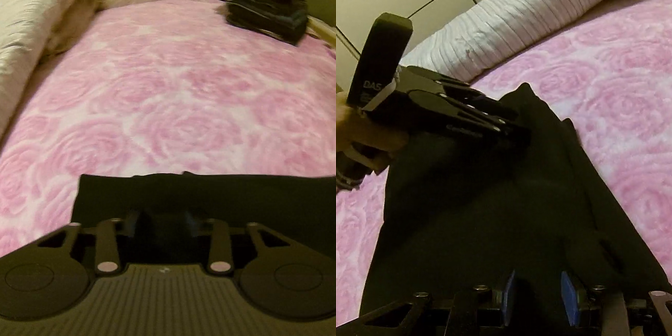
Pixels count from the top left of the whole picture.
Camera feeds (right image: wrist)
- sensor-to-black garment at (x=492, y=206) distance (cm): 21.4
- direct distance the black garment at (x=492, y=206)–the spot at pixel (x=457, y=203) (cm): 4.0
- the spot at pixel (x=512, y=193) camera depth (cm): 21.1
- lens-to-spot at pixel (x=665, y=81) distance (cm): 25.4
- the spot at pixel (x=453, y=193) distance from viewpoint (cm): 24.8
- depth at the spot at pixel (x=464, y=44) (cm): 52.2
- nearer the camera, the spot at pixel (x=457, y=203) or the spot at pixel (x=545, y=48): spot at pixel (x=457, y=203)
